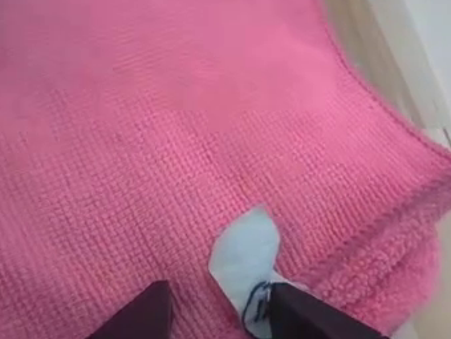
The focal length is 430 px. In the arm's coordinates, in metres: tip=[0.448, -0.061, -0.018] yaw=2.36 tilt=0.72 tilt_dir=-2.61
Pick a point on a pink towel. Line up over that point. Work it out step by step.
Pink towel: pixel (21, 136)
Where the gripper would land: (221, 297)
Gap right in the picture ≈ -0.053 m
Gap up in the picture ≈ 0.041 m
Picture right, in the arm's axes = (cos(yaw), sin(yaw)) = (cos(2.36), sin(2.36)) = (-0.710, 0.704)
Picture up, in the arm's axes = (-sin(yaw), cos(yaw)) = (-0.704, -0.710)
Move = gap right · picture right + gap up · picture up = -0.053 · (-0.710, 0.704) + 0.041 · (-0.704, -0.710) = (0.009, -0.066) m
Target = tip + move = (0.448, -0.061) + (0.009, -0.066) = (0.457, -0.127) m
Length of the move = √(0.009² + (-0.066)²) = 0.067 m
Lined up before the move (within 0.02 m)? 0.067 ≥ 0.02, so no
